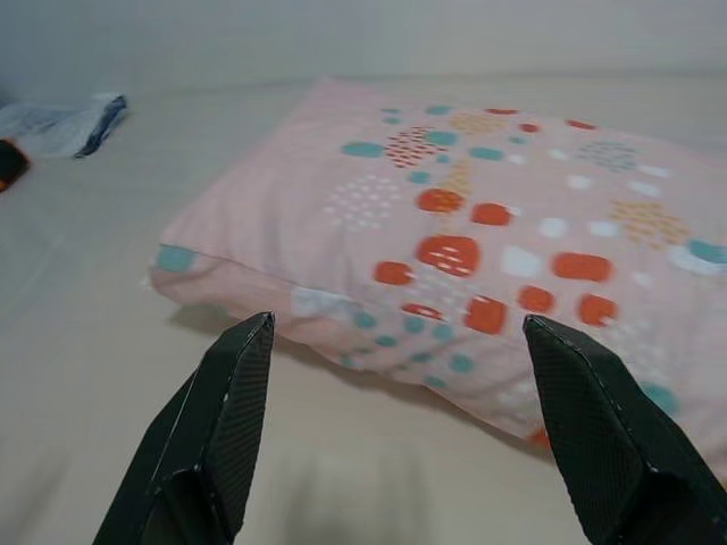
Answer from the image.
The segment joining the pillow located at (477, 226) and the spot at (479, 367) has a length of 11cm.
In this image, the spot at (31, 286) is behind the spot at (533, 282) by roughly 30cm.
The depth at the pillow located at (477, 226) is 36cm.
The estimated distance from the spot at (360, 257) to the spot at (533, 282) is 13cm.
